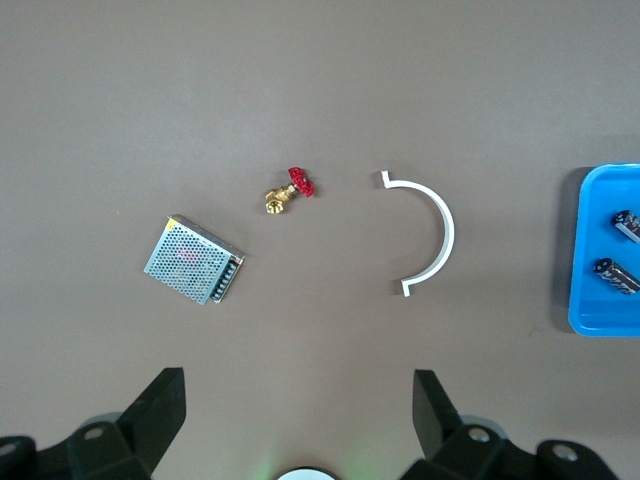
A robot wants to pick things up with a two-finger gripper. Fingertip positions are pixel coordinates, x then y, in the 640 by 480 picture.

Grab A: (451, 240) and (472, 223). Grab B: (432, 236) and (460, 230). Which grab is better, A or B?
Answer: B

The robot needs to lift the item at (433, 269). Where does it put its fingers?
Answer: [[436, 225], [456, 221]]

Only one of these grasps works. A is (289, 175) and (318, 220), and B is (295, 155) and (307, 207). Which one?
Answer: B

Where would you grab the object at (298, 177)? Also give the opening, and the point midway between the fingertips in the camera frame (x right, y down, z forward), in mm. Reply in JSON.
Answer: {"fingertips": [[291, 188], [313, 174]], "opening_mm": 40, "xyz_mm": [-32, -95, 591]}

